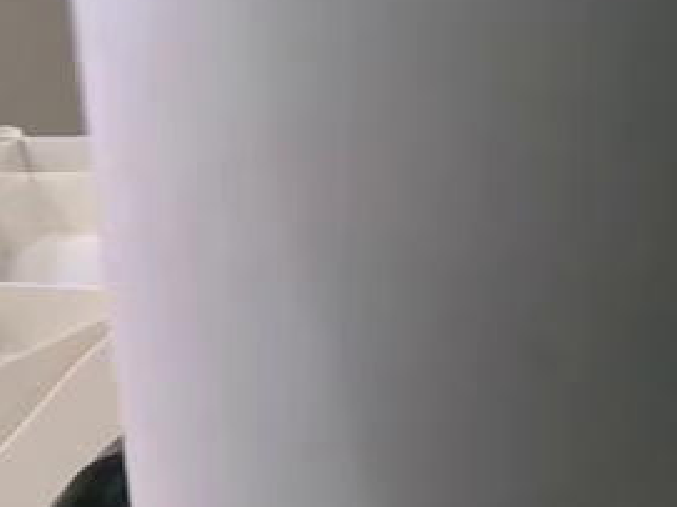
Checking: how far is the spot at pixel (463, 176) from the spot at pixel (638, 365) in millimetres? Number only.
12
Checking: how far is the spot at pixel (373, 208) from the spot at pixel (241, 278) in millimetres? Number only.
9
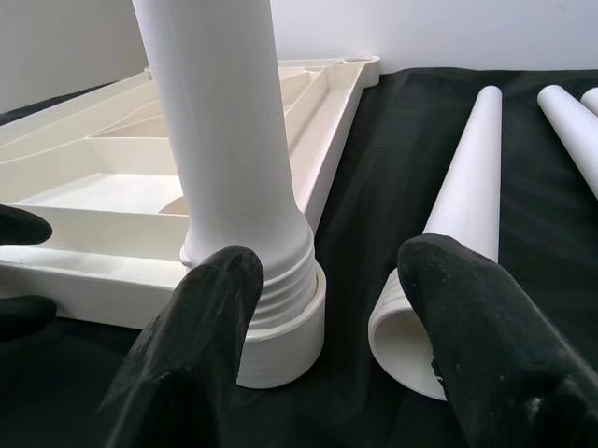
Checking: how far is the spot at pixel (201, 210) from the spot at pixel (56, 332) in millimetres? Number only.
141
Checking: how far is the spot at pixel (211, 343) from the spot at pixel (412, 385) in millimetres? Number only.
110
